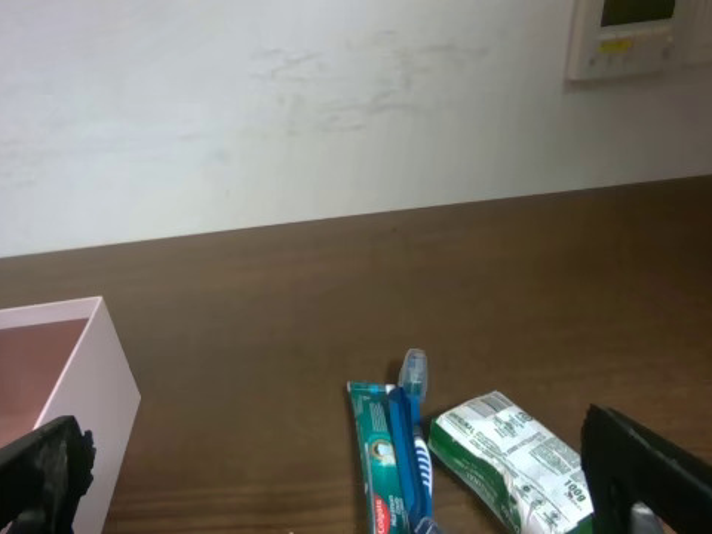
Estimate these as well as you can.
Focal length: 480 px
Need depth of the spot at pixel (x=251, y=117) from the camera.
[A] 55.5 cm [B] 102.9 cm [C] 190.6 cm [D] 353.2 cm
A
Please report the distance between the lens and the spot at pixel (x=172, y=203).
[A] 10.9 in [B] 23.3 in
B
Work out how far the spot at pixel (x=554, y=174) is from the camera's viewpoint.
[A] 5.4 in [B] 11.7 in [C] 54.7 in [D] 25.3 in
D
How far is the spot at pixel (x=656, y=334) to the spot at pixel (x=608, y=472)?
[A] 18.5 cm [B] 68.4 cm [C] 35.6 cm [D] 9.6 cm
C
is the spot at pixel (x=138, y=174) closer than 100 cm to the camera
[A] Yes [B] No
A
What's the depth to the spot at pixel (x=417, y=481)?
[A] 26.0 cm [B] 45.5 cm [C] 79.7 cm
A
